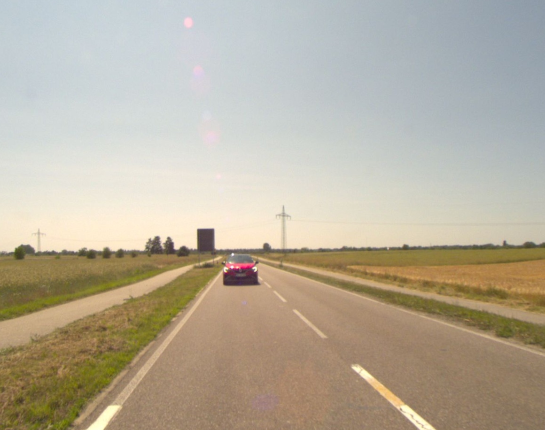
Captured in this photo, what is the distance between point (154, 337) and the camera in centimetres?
827

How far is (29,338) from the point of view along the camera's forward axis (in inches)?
369

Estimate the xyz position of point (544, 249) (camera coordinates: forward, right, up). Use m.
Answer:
(84.17, 49.89, -6.67)

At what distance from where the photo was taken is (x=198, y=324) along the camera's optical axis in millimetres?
10021

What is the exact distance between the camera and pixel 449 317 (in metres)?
10.6

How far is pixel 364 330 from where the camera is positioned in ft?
29.4

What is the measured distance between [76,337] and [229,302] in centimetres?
638

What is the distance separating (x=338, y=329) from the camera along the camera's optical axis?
907 cm

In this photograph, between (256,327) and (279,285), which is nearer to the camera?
(256,327)

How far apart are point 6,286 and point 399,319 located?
15.2 metres

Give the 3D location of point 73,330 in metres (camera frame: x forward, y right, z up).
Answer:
(9.81, -4.89, -2.81)

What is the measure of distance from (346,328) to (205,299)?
734 centimetres

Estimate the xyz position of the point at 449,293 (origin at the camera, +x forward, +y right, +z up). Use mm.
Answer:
(21769, 8607, -3954)

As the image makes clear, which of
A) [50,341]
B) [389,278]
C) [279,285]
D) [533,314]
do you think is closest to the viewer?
[50,341]

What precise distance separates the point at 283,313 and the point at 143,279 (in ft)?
80.9

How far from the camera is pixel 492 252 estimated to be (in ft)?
242

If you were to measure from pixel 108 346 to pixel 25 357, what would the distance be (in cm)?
144

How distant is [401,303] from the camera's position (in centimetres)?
1372

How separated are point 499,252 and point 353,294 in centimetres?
6767

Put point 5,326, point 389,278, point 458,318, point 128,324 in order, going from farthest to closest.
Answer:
point 389,278 → point 5,326 → point 458,318 → point 128,324

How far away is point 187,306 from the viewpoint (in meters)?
13.3

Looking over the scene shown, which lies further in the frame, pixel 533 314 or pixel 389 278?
pixel 389 278

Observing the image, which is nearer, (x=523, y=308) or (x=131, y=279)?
(x=523, y=308)
